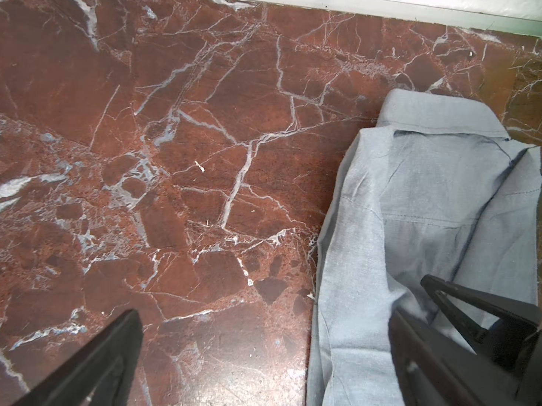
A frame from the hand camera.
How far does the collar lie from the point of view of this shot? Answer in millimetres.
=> 252
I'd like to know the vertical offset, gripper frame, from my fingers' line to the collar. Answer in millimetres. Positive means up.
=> 25
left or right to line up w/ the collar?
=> right
